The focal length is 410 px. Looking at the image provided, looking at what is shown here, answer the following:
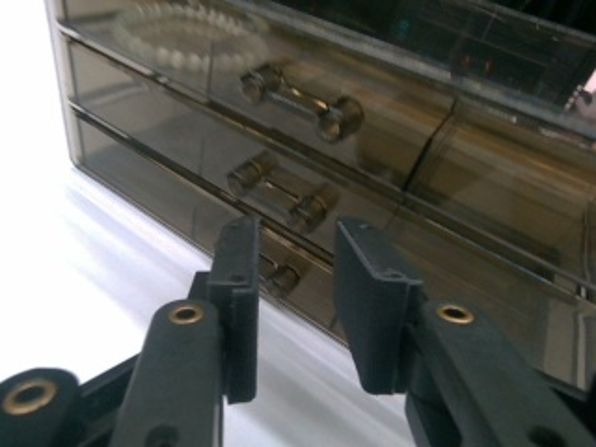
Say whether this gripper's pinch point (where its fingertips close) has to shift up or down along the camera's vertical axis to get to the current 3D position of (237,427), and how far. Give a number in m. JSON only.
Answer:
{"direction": "down", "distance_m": 0.059}

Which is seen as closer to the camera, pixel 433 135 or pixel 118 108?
pixel 433 135

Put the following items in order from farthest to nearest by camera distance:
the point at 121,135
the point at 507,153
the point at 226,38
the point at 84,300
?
the point at 121,135 → the point at 84,300 → the point at 226,38 → the point at 507,153

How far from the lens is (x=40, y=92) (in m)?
0.246

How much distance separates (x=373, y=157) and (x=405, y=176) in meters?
0.010

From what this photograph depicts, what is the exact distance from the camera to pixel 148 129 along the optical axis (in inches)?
6.26

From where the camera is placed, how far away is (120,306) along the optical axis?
15.0 centimetres

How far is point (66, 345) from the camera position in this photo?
0.133 metres

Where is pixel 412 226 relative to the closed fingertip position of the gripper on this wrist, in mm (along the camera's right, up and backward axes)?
(34, 6, -10)

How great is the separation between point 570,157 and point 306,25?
2.82 inches

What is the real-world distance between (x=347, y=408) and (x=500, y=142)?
0.325 ft

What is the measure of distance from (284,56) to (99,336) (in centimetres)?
11.3

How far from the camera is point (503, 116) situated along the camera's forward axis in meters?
0.098

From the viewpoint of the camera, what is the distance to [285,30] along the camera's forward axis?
11.3 centimetres

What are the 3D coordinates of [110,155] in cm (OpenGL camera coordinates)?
(-8.7, 3.1, -18.0)

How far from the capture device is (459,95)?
0.329 ft

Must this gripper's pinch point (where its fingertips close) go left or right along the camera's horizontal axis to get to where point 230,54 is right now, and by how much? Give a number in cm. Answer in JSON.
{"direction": "left", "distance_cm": 2.1}

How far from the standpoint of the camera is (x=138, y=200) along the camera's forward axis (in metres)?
0.185

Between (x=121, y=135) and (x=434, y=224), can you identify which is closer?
(x=434, y=224)

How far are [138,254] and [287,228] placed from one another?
70 millimetres

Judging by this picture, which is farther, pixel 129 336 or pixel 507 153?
pixel 129 336

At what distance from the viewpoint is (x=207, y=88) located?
135mm

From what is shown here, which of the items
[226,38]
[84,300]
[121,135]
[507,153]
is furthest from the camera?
[121,135]

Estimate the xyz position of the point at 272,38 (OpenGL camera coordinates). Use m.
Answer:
(-0.007, 0.053, -0.116)

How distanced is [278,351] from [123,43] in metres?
0.128

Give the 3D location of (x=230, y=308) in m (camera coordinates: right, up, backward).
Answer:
(-0.012, -0.015, -0.070)

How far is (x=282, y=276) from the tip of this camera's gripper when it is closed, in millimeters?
45
